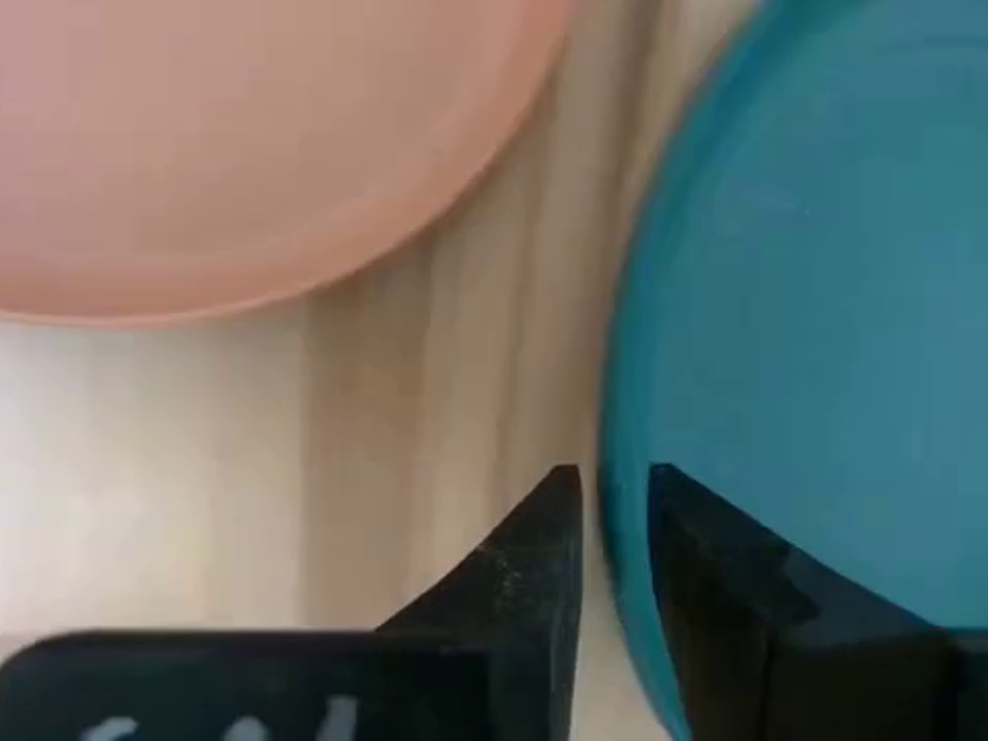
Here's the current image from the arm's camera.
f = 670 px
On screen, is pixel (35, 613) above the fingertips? No.
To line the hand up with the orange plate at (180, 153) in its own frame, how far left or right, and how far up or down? Shift 9.0 centimetres left and 5.0 centimetres up.
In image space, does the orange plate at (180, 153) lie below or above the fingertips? The orange plate at (180, 153) appears above the fingertips in the photo.
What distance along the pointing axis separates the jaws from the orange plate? 5.0 centimetres from the fingertips.
